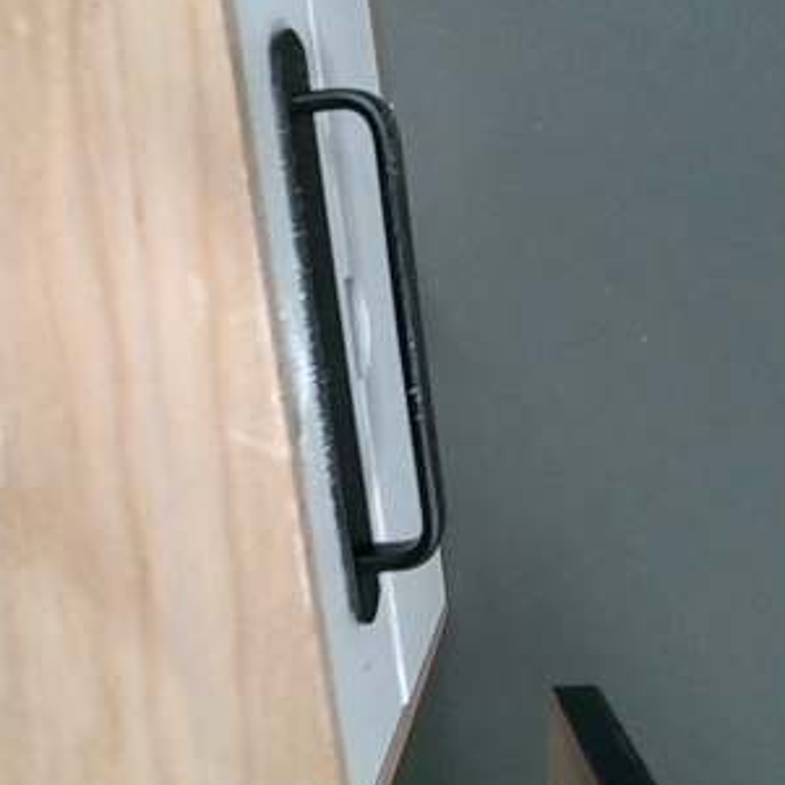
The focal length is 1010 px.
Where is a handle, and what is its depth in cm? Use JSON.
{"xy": [298, 100], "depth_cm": 32.4}
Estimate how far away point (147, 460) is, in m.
0.317
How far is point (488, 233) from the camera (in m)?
0.483
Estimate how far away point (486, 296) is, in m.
0.491
